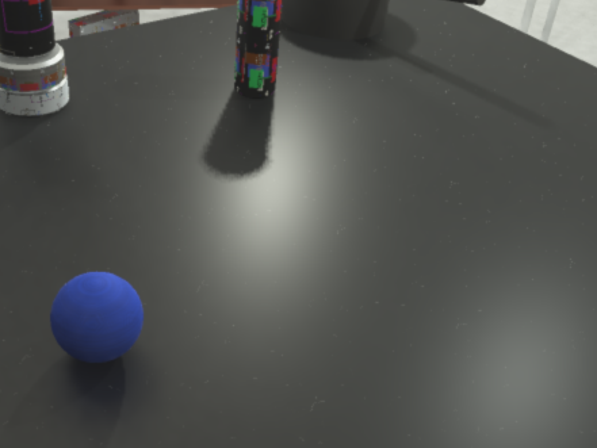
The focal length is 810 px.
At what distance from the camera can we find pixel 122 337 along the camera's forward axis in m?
0.610

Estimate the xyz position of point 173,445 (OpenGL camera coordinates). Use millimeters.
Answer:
(-91, -162, -583)

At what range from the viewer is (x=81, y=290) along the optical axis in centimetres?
60.5

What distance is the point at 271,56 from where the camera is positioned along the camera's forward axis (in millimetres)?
993

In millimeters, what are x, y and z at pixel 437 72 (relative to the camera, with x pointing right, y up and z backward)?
(195, 212, -1135)

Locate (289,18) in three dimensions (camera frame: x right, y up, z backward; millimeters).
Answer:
(-14, 308, -1212)

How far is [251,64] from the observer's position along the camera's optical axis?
0.992m

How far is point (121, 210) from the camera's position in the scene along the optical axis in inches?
31.81

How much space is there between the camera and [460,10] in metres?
1.335

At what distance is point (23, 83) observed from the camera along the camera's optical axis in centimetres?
89.9

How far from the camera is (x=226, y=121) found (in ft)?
3.188

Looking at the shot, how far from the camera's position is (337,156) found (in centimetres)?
92.9

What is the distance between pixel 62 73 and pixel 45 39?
0.047m
